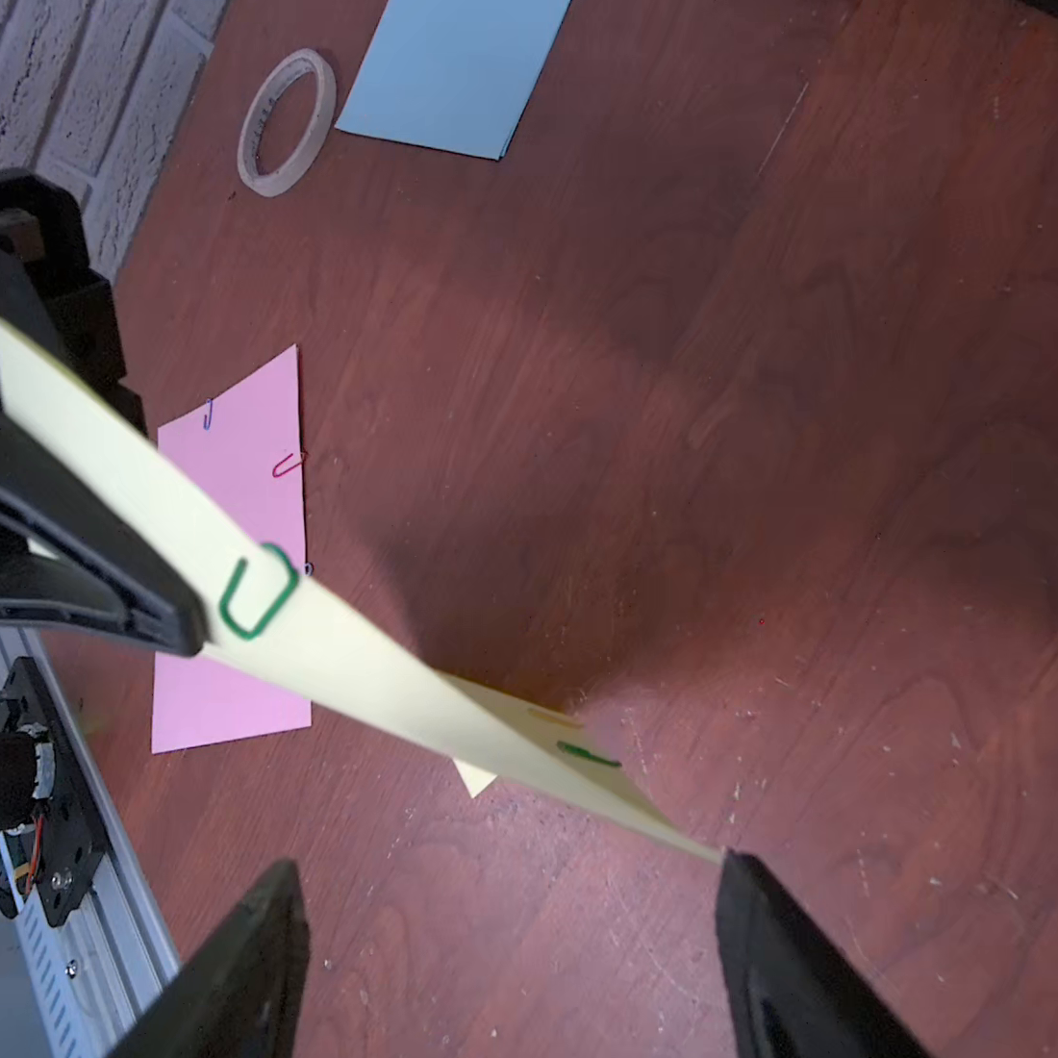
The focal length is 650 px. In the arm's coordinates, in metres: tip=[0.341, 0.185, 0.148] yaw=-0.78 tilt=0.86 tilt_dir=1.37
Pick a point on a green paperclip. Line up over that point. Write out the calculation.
Green paperclip: at (232, 623)
Spot straight below the gripper: (749, 783)
Offset right in the picture: about -0.057 m
Offset up in the picture: about 0.038 m
Picture right, in the arm's axes = (cos(yaw), sin(yaw)) = (cos(-0.78), sin(-0.78)) = (0.711, -0.703)
Picture up, in the arm's axes = (-sin(yaw), cos(yaw)) = (0.703, 0.711)
Move = offset right * picture right + offset up * picture up = -0.057 * (0.711, -0.703) + 0.038 * (0.703, 0.711) = (-0.014, 0.067) m
Target = tip + move = (0.341, 0.185) + (-0.014, 0.067) = (0.327, 0.252) m
Distance to move = sqrt((-0.014)^2 + 0.067^2) = 0.068 m
Lined up before the move (within 0.02 m)? 0.068 >= 0.02, so no
